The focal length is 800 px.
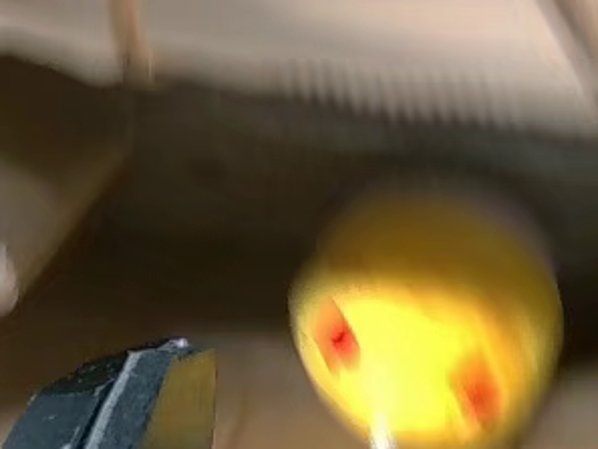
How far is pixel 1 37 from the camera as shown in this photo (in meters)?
0.114

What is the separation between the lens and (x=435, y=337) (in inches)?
6.98

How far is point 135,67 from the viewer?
11.8 cm

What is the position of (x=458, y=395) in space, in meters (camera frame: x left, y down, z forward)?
(-0.036, 0.039, 0.176)

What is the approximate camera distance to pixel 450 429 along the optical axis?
0.583ft

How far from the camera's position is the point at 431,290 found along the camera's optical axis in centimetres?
18.0

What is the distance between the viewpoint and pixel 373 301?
0.181 meters

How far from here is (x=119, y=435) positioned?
6.9cm

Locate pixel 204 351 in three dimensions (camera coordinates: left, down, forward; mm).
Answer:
(11, 15, 94)

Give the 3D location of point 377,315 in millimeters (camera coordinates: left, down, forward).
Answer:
(-18, 21, 180)

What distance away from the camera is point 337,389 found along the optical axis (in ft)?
0.604

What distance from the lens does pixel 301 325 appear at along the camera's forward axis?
19.1 cm
